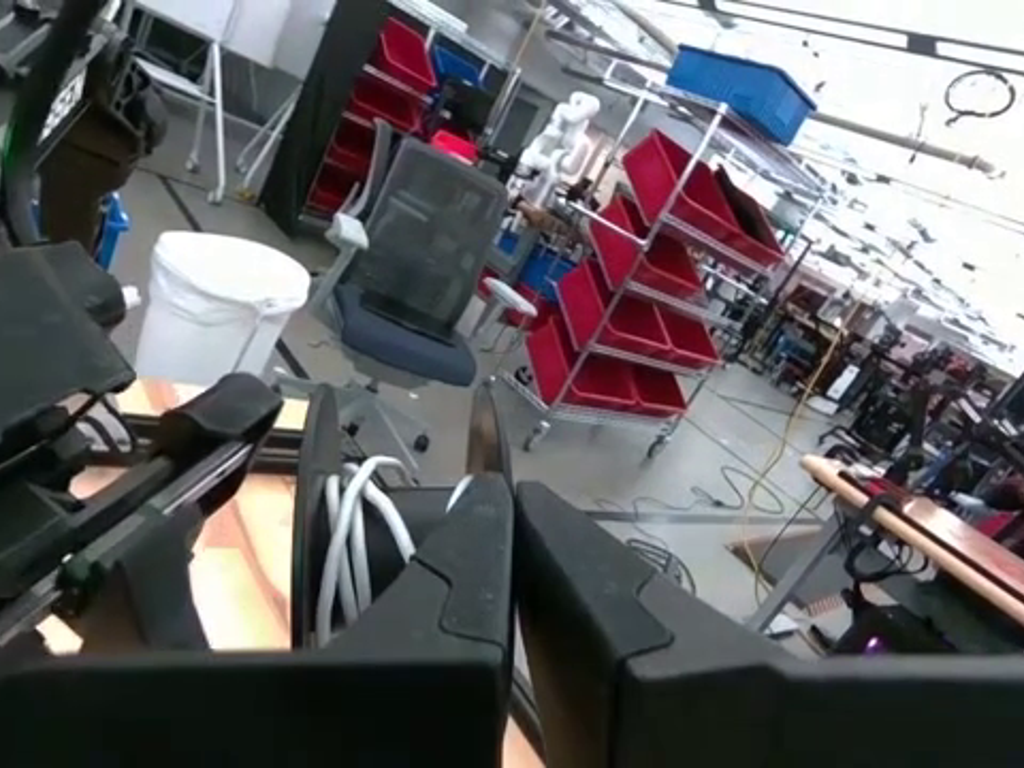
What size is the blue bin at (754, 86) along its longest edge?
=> It's 61 cm long.
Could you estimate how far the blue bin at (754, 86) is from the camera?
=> 278 cm or so.
